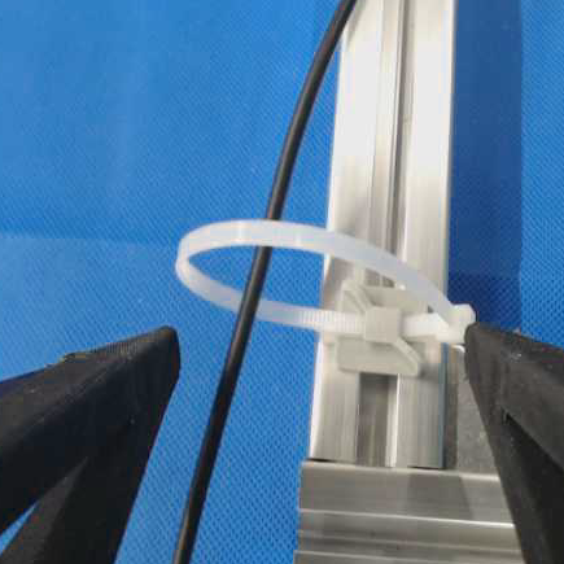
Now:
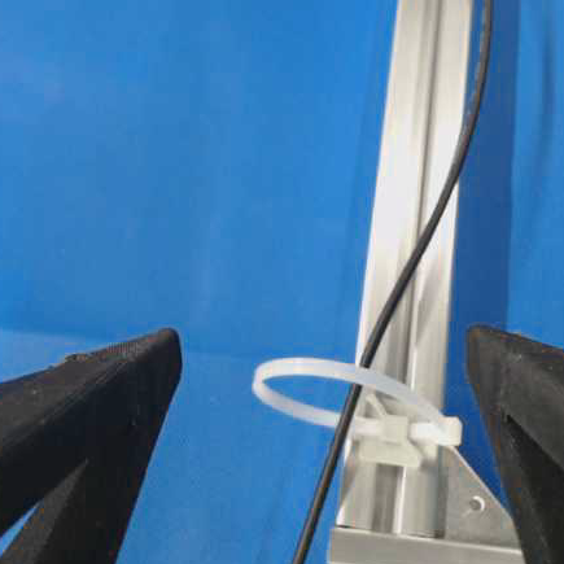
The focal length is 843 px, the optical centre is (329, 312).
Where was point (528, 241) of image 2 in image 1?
[546, 80]
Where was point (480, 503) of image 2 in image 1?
hidden
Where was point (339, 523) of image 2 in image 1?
[312, 455]
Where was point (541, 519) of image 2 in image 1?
on the gripper
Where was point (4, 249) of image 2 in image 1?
out of view
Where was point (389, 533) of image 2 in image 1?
[380, 466]
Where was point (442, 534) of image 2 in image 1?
[452, 464]
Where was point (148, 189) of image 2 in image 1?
[46, 30]
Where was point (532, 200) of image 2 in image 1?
[549, 27]
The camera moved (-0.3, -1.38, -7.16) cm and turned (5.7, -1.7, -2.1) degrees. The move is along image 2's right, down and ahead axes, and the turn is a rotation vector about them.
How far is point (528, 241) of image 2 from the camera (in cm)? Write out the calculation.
Same point in image 1: (546, 80)
Lens distortion: small
Without the rotation = (546, 80) rotated by (-5.7, 1.7, 2.1) degrees = (575, 175)
Parallax in y = 175 - 241 = -66 px
Pixels from centre = 175 - 312 = -137 px
Depth = (focal length · move down - pixels from centre · move ahead) / parallax = (843 · (-1.38) - (-137) · (-7.16)) / (-66) = (-1163.34 - 980.92) / (-66) = -2144.26 / (-66) = 32.5 cm
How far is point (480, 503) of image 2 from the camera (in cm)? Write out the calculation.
Same point in image 1: hidden, so can't triangulate
Depth by eye ≈ 25.8 cm
